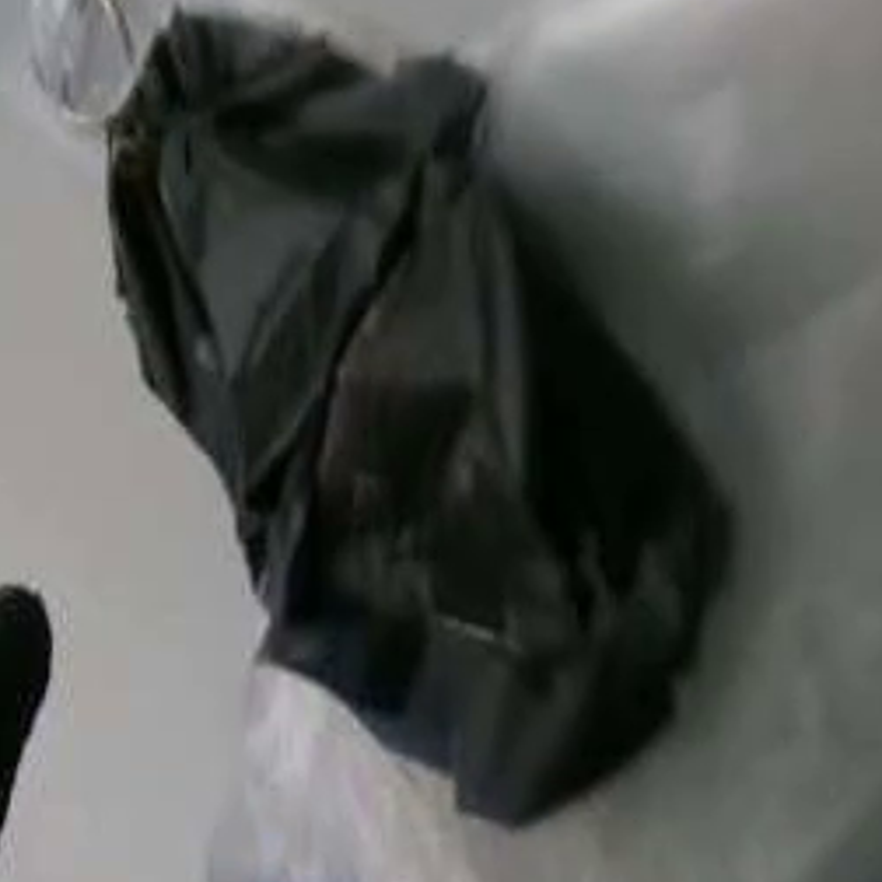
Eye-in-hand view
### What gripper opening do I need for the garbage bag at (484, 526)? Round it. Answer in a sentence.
The width across the garbage bag at (484, 526) works out to 6 centimetres.

